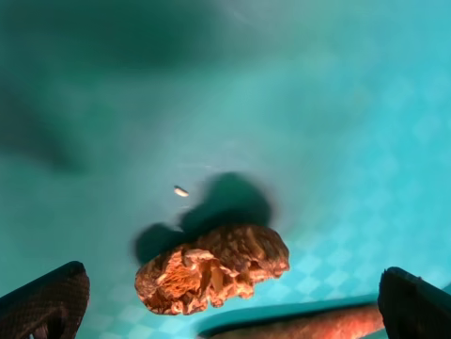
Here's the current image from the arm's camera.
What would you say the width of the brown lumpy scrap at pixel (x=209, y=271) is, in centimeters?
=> Looks like 2.8 cm.
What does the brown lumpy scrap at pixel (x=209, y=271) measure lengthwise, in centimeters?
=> It's 6.7 cm long.
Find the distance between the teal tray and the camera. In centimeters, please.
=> The depth is 12.3 cm.
